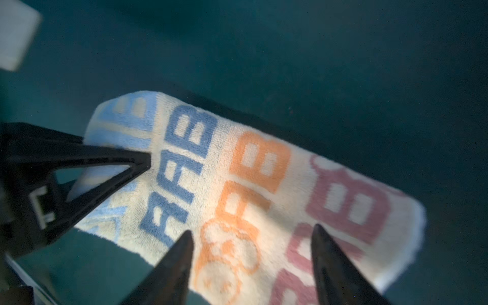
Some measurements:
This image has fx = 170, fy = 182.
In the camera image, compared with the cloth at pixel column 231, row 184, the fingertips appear lower.
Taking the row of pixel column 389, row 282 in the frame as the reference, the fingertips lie above it.
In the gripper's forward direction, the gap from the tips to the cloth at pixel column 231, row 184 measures 4.1 cm.
